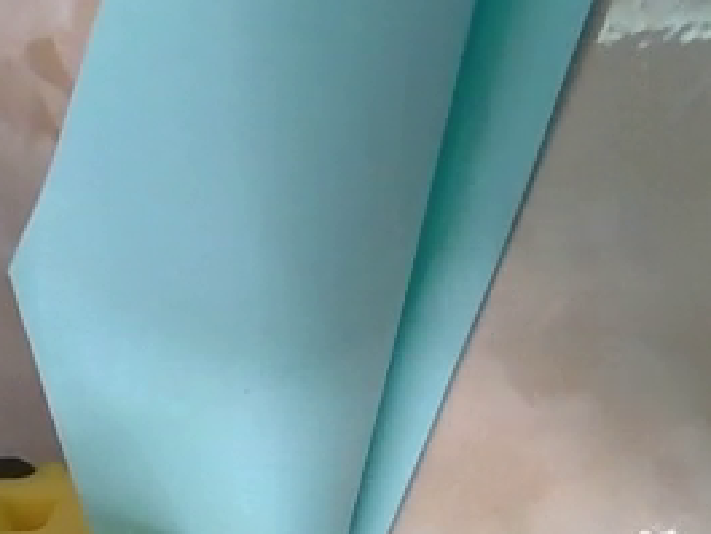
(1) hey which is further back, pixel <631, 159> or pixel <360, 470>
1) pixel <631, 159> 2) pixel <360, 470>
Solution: 2) pixel <360, 470>
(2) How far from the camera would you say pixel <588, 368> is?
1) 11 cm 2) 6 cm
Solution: 1) 11 cm
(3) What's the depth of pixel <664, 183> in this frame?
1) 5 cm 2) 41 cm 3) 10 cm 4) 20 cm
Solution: 3) 10 cm
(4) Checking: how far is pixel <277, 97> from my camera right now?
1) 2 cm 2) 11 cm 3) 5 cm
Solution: 2) 11 cm
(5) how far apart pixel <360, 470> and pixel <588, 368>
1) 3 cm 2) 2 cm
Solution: 1) 3 cm
